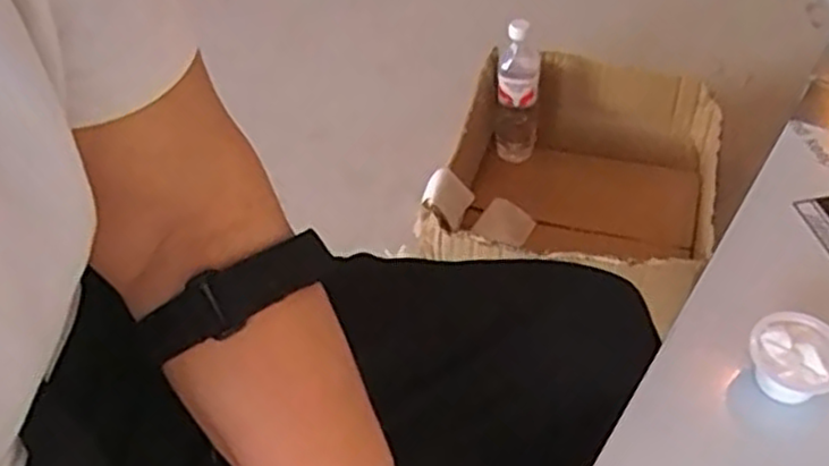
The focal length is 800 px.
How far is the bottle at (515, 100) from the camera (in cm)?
123.3
